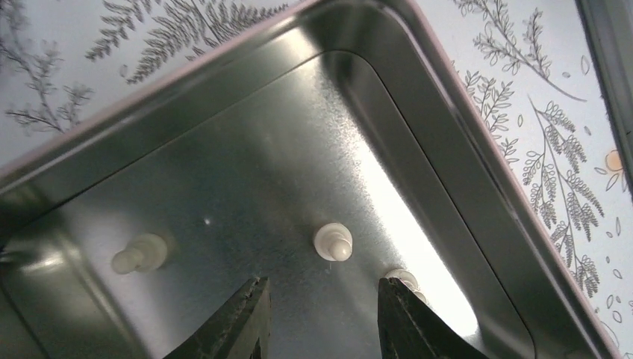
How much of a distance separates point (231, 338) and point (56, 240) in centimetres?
11.8

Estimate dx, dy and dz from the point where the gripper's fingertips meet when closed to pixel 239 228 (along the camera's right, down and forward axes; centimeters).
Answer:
(-3.6, -1.3, 4.5)

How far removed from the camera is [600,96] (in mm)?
161

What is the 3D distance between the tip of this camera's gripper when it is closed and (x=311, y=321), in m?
0.056

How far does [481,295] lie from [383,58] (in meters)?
0.116

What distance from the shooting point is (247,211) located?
0.140 m

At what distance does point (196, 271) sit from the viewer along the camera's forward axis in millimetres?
139

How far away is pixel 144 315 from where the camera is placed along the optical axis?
137 millimetres

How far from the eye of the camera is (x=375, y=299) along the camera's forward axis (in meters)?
0.145

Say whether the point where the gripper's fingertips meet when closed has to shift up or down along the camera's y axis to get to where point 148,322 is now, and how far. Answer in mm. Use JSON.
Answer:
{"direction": "down", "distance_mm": 27}

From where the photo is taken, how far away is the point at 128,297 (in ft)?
0.447

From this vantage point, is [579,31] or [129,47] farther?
[579,31]

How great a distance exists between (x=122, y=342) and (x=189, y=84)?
11.6 centimetres

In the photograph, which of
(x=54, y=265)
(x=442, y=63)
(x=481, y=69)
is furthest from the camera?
(x=481, y=69)

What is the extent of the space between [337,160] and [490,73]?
0.289 feet

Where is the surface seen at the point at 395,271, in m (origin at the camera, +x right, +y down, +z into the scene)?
(0.034, 0.041, 0.143)

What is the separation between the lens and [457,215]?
0.147 metres

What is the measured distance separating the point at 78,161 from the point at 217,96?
5.4cm

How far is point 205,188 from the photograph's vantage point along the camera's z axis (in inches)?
5.47

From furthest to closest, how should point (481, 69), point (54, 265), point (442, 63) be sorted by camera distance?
1. point (481, 69)
2. point (54, 265)
3. point (442, 63)

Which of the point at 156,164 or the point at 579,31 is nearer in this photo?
the point at 156,164

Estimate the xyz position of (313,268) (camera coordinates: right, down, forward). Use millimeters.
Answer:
(-2, 39, 143)

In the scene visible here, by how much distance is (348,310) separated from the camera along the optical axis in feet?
0.472

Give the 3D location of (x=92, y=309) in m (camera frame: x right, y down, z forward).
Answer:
(-0.095, 0.055, 0.135)

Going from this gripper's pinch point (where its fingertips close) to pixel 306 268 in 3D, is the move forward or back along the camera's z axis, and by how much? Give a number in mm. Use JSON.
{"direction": "forward", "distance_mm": 47}

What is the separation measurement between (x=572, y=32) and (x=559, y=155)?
62 millimetres

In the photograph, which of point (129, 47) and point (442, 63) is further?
point (129, 47)
